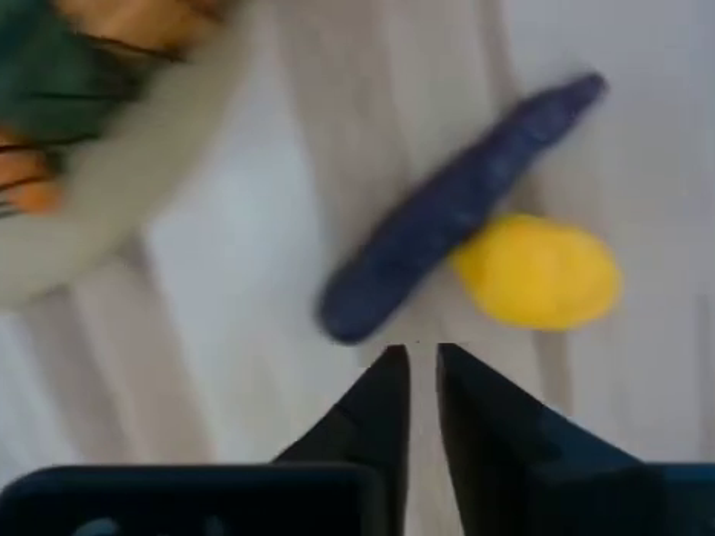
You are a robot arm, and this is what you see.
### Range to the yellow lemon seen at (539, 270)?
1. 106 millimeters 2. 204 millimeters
2

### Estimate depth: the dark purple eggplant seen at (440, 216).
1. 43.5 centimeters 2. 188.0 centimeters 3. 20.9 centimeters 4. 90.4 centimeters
3

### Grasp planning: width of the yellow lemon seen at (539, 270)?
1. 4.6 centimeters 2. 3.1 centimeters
1

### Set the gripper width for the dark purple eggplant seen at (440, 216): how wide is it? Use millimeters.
30 millimeters.

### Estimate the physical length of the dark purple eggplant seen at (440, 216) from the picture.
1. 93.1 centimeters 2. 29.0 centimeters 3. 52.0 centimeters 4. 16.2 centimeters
4

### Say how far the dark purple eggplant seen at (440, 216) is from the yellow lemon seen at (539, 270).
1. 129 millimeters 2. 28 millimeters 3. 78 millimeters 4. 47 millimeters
4

